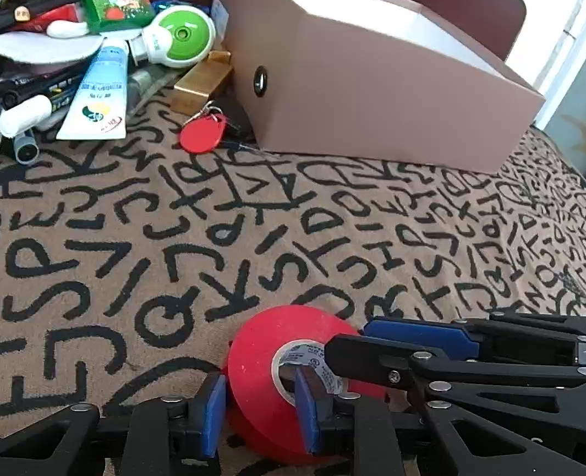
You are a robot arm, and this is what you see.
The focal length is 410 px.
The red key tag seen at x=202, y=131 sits 30 centimetres from the camera.
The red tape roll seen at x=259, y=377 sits 15 centimetres from the camera.
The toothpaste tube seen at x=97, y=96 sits 26 centimetres from the camera.
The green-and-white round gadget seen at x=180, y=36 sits 34 centimetres from the camera.
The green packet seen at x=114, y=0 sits 30 centimetres from the camera.
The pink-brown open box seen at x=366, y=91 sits 31 centimetres from the camera.
